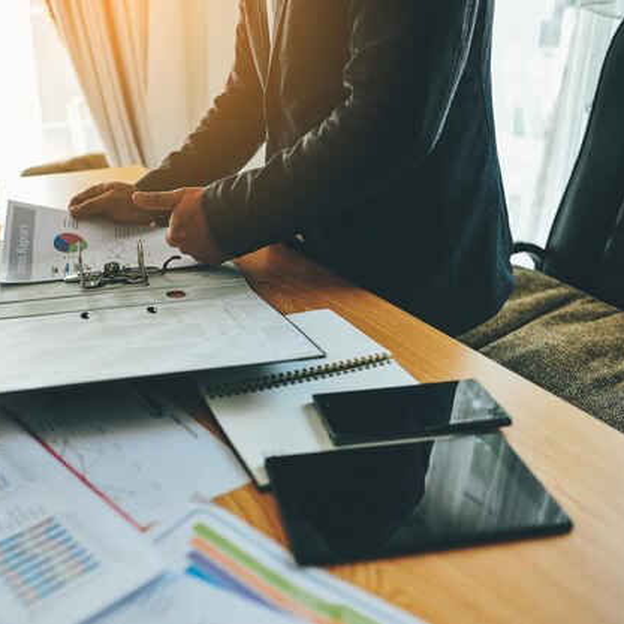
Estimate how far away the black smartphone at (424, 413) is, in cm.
59.4
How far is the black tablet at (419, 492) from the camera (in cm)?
49.9
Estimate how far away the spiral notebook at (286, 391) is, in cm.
64.7
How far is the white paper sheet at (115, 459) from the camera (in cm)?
57.0
